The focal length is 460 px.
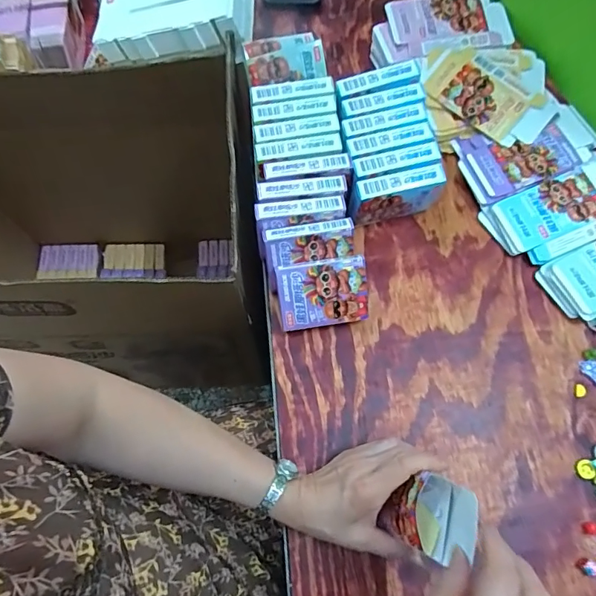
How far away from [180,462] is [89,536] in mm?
133

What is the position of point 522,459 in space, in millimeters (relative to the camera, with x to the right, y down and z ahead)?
(227, 167, 459)

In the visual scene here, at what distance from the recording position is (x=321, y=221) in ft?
1.595

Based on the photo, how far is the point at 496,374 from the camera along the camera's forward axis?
49.1cm

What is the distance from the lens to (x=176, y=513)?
402 mm

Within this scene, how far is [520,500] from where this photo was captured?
446mm

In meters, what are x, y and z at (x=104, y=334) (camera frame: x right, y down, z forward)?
(-0.287, 0.058, 0.669)

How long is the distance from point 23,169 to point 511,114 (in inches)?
28.07

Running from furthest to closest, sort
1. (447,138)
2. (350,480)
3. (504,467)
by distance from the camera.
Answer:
(447,138)
(504,467)
(350,480)

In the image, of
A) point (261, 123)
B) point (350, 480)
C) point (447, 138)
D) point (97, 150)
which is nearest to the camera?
point (350, 480)

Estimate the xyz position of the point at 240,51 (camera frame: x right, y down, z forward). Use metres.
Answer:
(-0.075, -0.306, 0.630)

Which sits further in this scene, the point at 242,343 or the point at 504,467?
the point at 242,343

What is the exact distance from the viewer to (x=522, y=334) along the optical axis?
0.511 m

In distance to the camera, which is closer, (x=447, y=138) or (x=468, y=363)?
(x=468, y=363)

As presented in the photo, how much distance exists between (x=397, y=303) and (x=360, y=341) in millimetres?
62

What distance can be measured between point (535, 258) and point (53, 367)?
1.629 ft

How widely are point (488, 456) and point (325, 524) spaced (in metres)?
0.192

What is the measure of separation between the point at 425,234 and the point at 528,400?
0.705 feet

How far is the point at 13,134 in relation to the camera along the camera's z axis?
698 millimetres

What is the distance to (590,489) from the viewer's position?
1.476 feet

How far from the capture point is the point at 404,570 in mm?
422

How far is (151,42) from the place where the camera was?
0.626 meters

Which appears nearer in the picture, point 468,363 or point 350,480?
point 350,480
